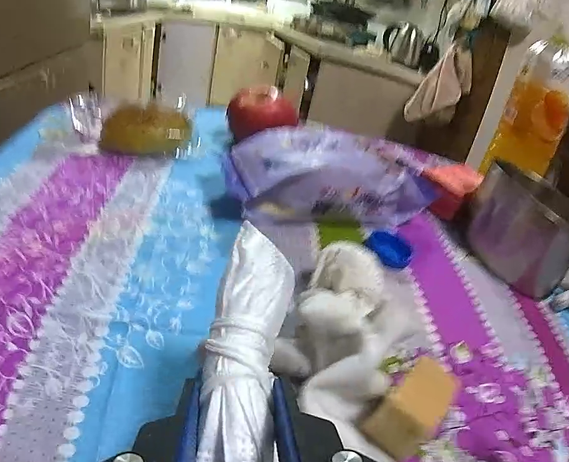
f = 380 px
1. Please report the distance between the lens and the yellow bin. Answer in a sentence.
I can't spot any yellow bin.
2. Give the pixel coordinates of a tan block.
<411, 405>
